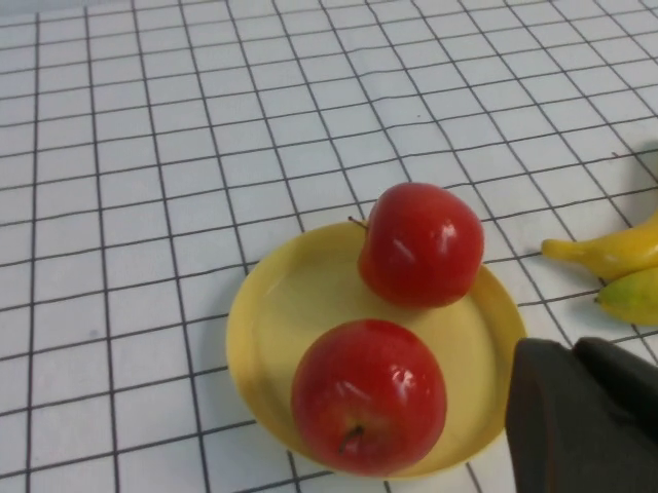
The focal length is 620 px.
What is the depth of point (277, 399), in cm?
37.6
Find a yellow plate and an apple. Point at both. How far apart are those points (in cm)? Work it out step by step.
Yellow plate: at (304, 290), depth ≈ 42.6 cm
Apple: at (368, 401), depth ≈ 29.7 cm
Difference across the image ≈ 5.7 cm
Depth difference = 42.6 - 29.7 = 12.9 cm
Distance = √(difference across the image² + depth difference²) = √(5.7² + 12.9²) = 14.1 cm
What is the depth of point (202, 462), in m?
0.355
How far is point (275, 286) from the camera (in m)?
0.427
